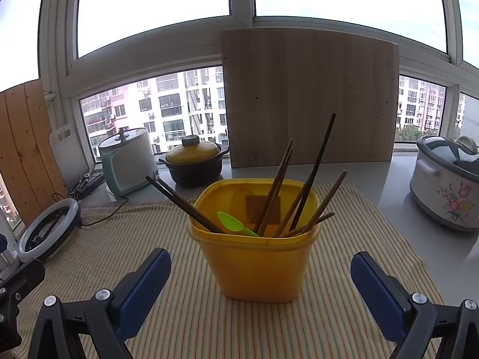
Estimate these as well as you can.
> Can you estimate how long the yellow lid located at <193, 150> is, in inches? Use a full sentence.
The real-world length of the yellow lid located at <193, 150> comes to approximately 5 inches.
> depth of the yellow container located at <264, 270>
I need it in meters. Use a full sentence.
From where the picture was taken, the yellow container located at <264, 270> is about 0.22 meters away.
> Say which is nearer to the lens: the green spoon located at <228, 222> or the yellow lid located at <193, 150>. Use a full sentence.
Of the green spoon located at <228, 222> and the yellow lid located at <193, 150>, the camera is closer to the green spoon.
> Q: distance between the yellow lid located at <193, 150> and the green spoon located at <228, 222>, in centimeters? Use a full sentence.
The yellow lid located at <193, 150> and the green spoon located at <228, 222> sit about 36 centimeters from each other.
